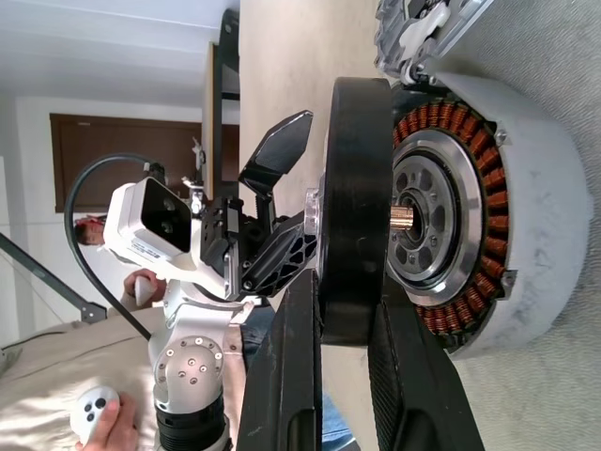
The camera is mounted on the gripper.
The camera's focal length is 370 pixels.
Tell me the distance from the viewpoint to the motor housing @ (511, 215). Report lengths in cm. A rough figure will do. About 10 cm from the camera.
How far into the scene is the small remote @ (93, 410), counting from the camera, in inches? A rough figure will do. Somewhere near 24 in.
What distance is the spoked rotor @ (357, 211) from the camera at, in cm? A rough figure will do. Roughly 8 cm.
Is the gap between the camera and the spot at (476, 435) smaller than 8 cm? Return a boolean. true
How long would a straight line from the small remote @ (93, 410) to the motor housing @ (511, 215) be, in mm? Estimated: 719 mm.
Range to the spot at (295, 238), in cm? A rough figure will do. The depth is 18 cm.
